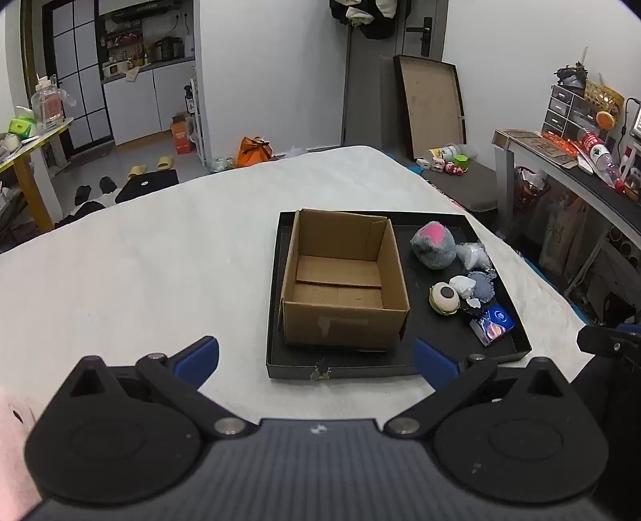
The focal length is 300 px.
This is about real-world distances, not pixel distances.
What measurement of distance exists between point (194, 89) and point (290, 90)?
593 mm

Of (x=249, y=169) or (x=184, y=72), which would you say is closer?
(x=249, y=169)

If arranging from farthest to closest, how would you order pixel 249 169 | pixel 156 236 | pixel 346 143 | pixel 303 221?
1. pixel 346 143
2. pixel 249 169
3. pixel 156 236
4. pixel 303 221

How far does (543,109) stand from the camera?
699 millimetres

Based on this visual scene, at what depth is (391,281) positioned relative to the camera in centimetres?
41.7

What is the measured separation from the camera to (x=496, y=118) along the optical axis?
908 millimetres

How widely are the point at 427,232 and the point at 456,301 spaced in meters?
0.137

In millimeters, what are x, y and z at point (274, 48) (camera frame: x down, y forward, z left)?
(-1229, 1334, 241)

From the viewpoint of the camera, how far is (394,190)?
73.7 cm

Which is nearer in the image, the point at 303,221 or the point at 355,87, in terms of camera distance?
the point at 303,221

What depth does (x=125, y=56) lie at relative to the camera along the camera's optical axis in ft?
6.097

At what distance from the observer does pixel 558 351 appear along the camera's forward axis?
383 millimetres

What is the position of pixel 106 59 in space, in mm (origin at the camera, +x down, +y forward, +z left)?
(-1996, 1774, 2025)

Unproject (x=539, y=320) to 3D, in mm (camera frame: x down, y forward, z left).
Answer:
(98, 430, -409)

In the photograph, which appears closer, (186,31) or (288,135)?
(288,135)

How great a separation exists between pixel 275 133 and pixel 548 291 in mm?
1658

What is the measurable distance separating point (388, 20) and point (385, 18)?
0.045 m

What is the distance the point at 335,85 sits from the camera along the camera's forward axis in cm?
165.5

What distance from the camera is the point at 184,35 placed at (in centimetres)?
198.7

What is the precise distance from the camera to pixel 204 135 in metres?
1.597

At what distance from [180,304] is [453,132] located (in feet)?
3.853

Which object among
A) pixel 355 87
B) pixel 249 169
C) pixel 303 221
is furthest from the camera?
pixel 355 87

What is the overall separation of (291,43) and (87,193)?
1.687 m
